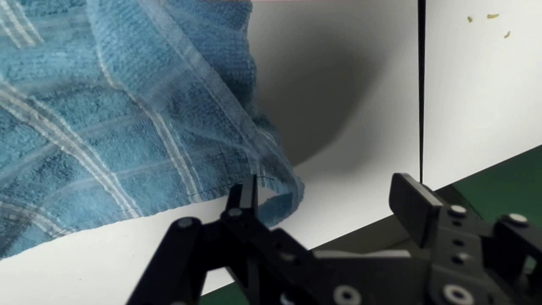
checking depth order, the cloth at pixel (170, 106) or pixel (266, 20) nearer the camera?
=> cloth at pixel (170, 106)
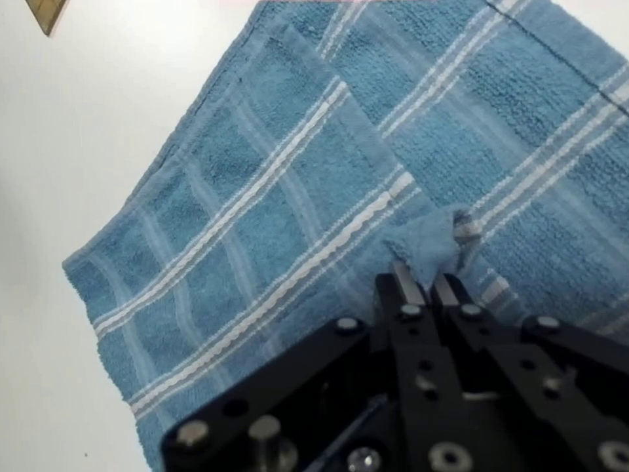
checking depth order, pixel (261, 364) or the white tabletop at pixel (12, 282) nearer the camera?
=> pixel (261, 364)
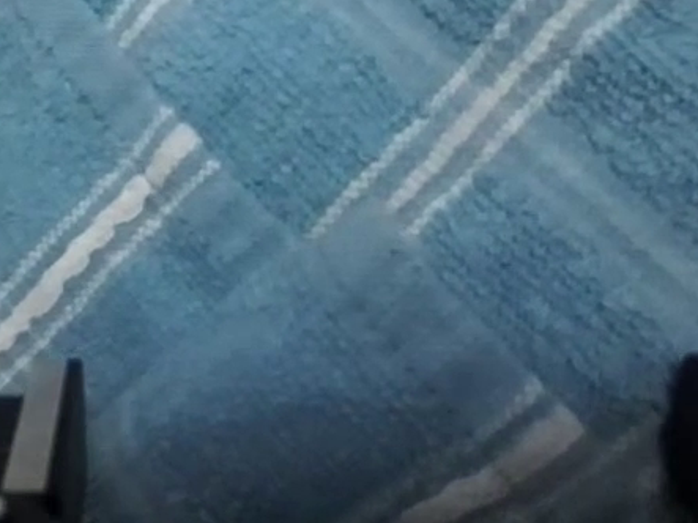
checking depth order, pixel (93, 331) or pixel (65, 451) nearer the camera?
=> pixel (65, 451)
